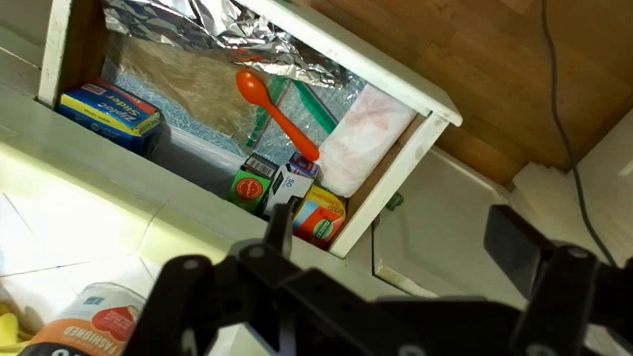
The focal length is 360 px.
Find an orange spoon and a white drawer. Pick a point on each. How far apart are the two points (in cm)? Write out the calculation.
Orange spoon: pixel (251, 88), depth ≈ 47.8 cm
White drawer: pixel (75, 41), depth ≈ 42.8 cm
Offset across the image ≈ 20.2 cm
Depth offset = 47.8 - 42.8 = 5.0 cm
Total distance = sqrt(offset across the image^2 + depth offset^2) = sqrt(20.2^2 + 5.0^2) = 20.8 cm
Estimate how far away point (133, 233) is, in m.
0.36
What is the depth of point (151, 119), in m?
0.50
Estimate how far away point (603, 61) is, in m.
1.02
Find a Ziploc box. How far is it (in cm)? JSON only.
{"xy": [102, 108], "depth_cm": 45.8}
